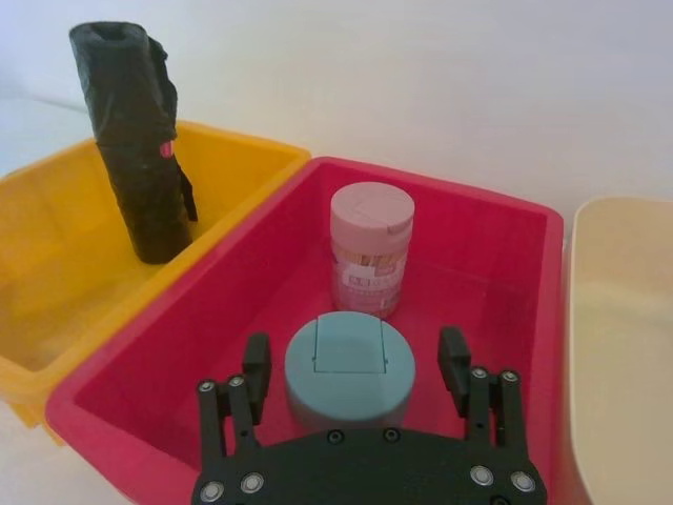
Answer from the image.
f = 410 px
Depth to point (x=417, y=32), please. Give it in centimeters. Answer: The image puts point (x=417, y=32) at a depth of 33.2 cm.
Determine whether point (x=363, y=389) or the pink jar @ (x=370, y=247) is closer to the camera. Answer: Weighing point (x=363, y=389) against the pink jar @ (x=370, y=247) for camera distance, the nearer is point (x=363, y=389).
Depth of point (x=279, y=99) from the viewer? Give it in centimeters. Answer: Looking through the camera, point (x=279, y=99) is about 43.0 cm away.
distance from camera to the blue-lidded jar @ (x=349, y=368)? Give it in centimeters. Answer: In camera coordinates, the blue-lidded jar @ (x=349, y=368) has a depth of 15.3 cm.
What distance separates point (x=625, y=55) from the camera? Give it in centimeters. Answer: The depth of point (x=625, y=55) is 28.1 cm.
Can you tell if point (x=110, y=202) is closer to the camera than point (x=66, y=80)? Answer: Yes
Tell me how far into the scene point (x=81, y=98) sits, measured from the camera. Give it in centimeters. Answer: In this image, the depth of point (x=81, y=98) is roughly 55.5 cm.
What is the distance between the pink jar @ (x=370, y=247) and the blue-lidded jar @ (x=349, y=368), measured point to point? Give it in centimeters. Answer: Going straight from the pink jar @ (x=370, y=247) to the blue-lidded jar @ (x=349, y=368) covers 9.7 cm.
